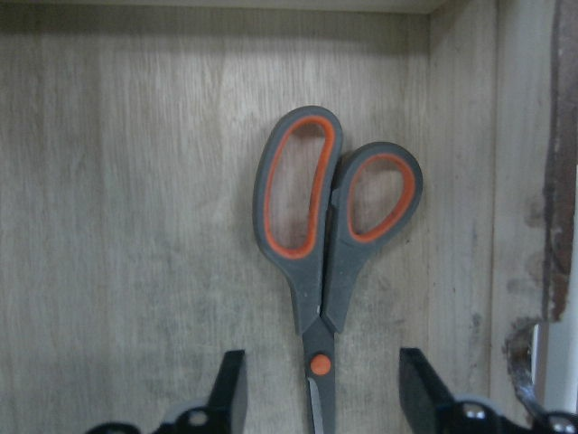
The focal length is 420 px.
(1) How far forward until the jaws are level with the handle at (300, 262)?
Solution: 36 mm
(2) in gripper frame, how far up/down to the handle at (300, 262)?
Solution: 34 mm up
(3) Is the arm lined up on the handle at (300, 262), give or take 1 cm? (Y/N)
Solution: N
